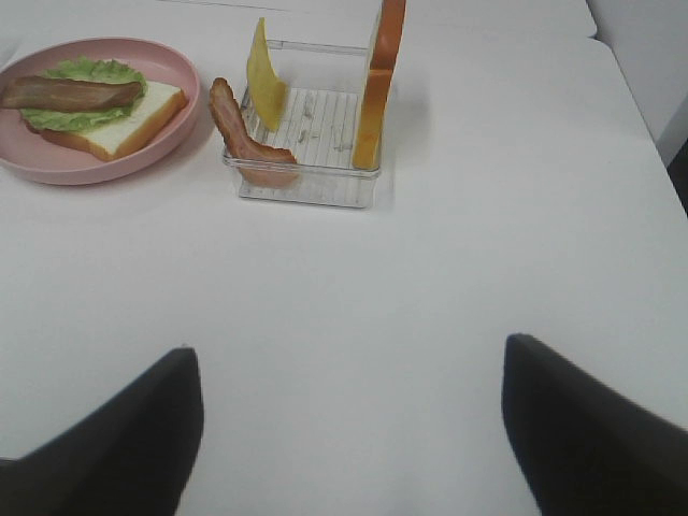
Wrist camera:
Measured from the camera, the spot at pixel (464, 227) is 46 centimetres away.
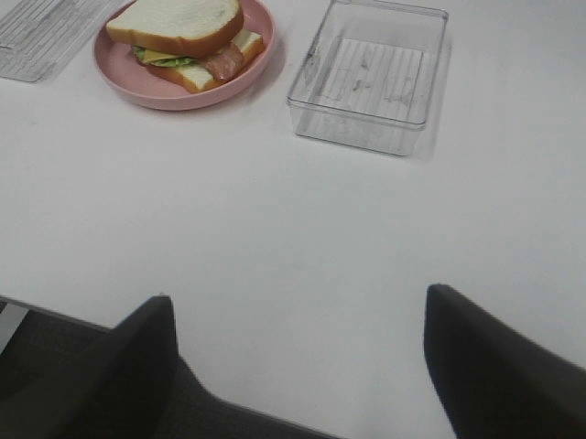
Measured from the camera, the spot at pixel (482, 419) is 9 centimetres away.
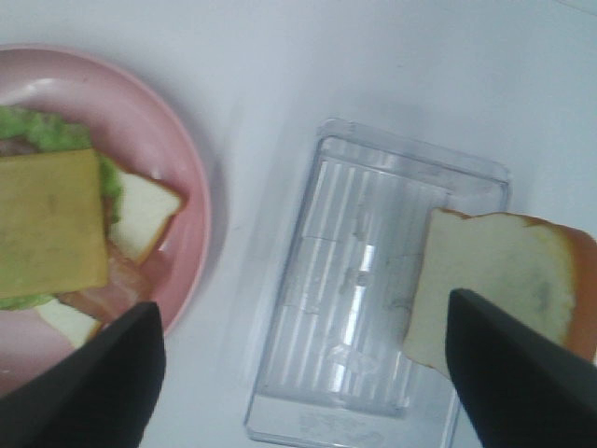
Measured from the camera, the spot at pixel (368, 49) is 33 centimetres away.
